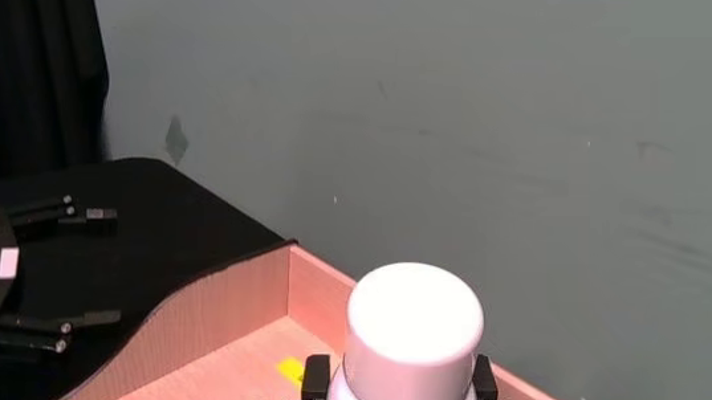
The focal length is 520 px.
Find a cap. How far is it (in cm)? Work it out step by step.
Position in the image: (410, 347)
Edge pixels: (349, 327), (475, 358)
Apparent size = √((475 − 349)² + (358 − 327)²) = 130 px
Real size ≈ 3.1 cm
Depth = focal length × real size / apparent size = 520 × 3.1 / 130 = 12.4 cm
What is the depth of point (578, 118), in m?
0.35
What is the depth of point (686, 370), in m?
0.34
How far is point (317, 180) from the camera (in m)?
0.56
